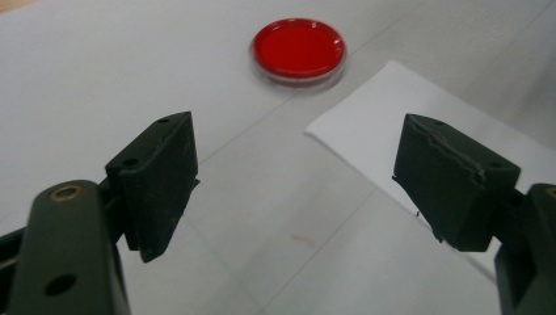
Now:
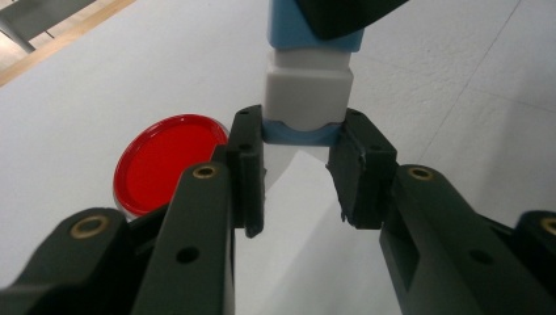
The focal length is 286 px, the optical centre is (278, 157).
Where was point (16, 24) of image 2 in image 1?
out of view
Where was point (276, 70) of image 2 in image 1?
out of view
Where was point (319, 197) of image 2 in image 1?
[407, 89]
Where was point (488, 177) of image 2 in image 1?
[524, 95]
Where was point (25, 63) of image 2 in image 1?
out of view
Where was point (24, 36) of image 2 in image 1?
out of view
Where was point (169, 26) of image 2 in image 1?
out of view
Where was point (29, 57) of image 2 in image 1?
out of view
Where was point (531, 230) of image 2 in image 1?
on the gripper
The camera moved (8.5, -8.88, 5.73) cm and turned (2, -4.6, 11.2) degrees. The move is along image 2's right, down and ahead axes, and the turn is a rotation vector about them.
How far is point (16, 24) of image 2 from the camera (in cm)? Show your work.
In image 1: out of view, so can't triangulate
Depth by eye ≈ 127.8 cm
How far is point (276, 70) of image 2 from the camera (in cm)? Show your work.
In image 1: out of view, so can't triangulate
Depth by eye ≈ 9.4 cm
